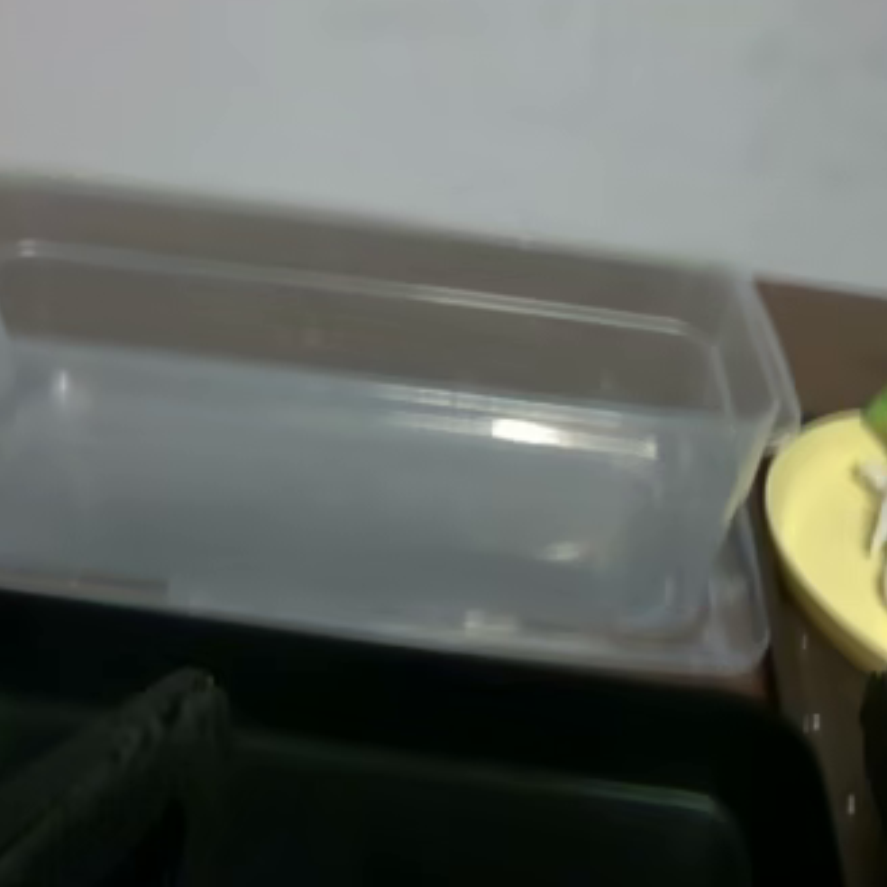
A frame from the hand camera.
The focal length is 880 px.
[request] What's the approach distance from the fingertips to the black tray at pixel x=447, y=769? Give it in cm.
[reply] Approx. 11.6 cm.
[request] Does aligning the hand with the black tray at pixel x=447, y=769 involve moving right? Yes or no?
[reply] no
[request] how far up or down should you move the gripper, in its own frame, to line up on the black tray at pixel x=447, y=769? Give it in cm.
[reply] Down: 14.2 cm.
